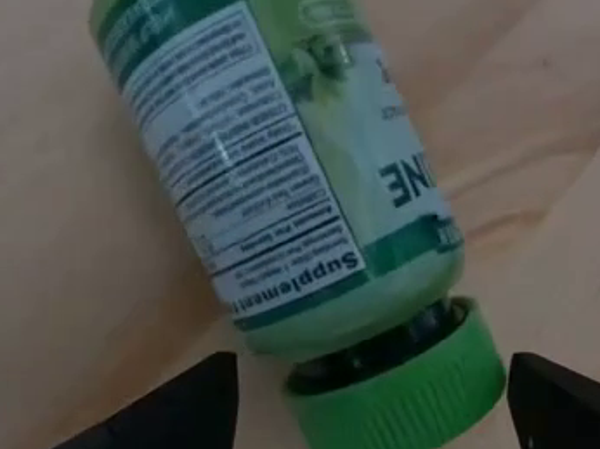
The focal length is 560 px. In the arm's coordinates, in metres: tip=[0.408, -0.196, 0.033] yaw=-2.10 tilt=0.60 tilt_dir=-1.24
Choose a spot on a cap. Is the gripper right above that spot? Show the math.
Cap: pixel (399, 387)
Spot straight below the gripper: (381, 380)
Gap right in the picture ≈ -0.003 m
Gap up in the picture ≈ -0.001 m
Picture right, in the arm's axes = (cos(yaw), sin(yaw)) = (cos(-2.10), sin(-2.10)) = (-0.505, -0.863)
Picture up, in the arm's axes = (-sin(yaw), cos(yaw)) = (0.863, -0.505)
Move = gap right × picture right + gap up × picture up = -0.003 × (-0.505, -0.863) + (-0.001) × (0.863, -0.505) = (0.001, 0.003) m
Target = tip + move = (0.408, -0.196) + (0.001, 0.003) = (0.409, -0.193) m
Distance to move = √(0.001² + 0.003²) = 0.003 m
Lined up (within 0.02 m)? 0.003 < 0.02, so yes
